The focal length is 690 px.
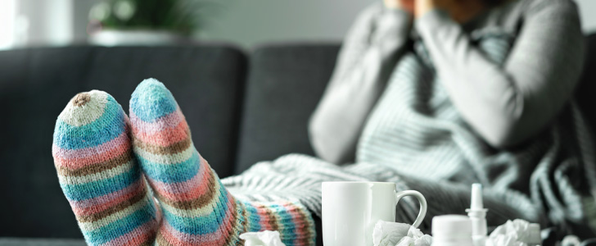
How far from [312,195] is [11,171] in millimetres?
1051

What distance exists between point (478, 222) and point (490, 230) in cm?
27

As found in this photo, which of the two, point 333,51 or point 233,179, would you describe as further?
point 333,51

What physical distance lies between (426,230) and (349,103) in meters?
0.58

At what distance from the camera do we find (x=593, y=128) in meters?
1.43

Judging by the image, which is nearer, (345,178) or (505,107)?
(345,178)

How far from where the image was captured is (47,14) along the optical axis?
8.15 feet

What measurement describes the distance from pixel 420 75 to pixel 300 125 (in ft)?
1.07

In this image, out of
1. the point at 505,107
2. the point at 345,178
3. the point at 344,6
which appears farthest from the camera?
the point at 344,6

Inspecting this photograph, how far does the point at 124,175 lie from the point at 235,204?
11cm

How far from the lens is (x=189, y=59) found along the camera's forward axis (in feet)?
5.46

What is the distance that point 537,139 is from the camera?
49.4 inches

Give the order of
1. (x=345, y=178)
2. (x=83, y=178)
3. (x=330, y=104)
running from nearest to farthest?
(x=83, y=178) < (x=345, y=178) < (x=330, y=104)

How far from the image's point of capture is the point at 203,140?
158 cm

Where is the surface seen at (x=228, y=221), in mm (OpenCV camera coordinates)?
(-67, 96, 668)

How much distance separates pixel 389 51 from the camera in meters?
1.44

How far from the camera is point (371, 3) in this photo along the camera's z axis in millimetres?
2330

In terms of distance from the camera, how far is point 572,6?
1.33 m

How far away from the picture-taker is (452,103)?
1.30m

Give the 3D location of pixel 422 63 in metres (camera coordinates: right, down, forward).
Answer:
(0.26, -0.12, 1.42)

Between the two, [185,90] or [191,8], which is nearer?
[185,90]

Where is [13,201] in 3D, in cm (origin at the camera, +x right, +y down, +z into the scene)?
(-65, 18, 158)

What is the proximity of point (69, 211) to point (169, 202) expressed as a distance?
101 centimetres
